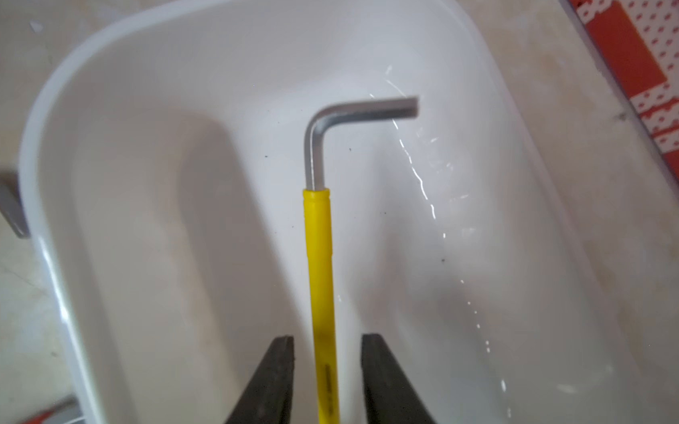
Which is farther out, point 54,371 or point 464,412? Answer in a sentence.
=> Point 464,412 lies farther out.
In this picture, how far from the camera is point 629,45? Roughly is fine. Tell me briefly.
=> Approximately 223mm.
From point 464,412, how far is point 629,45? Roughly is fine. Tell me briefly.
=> Roughly 284mm.
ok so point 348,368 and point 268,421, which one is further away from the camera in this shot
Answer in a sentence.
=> Point 348,368 lies farther out.
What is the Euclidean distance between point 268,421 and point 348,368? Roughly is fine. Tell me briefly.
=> About 92mm apart.
